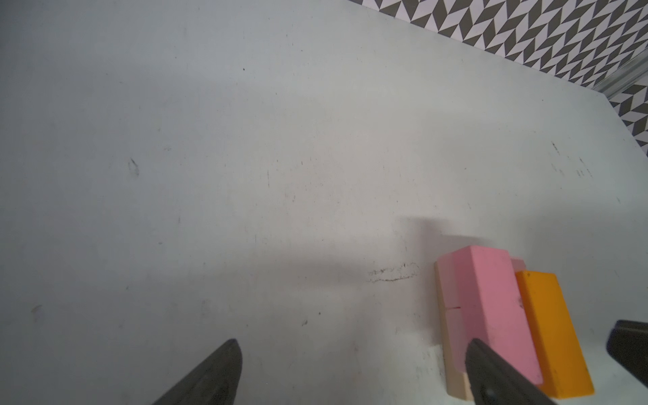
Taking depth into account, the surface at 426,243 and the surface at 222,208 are 134 mm apart.
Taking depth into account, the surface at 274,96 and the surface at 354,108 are 65 mm apart.
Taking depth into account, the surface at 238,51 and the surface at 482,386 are 235 mm apart.
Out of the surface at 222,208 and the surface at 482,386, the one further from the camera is the surface at 222,208.
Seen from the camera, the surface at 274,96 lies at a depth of 168 mm.
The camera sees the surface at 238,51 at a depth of 172 mm.
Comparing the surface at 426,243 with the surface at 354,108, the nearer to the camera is the surface at 426,243.
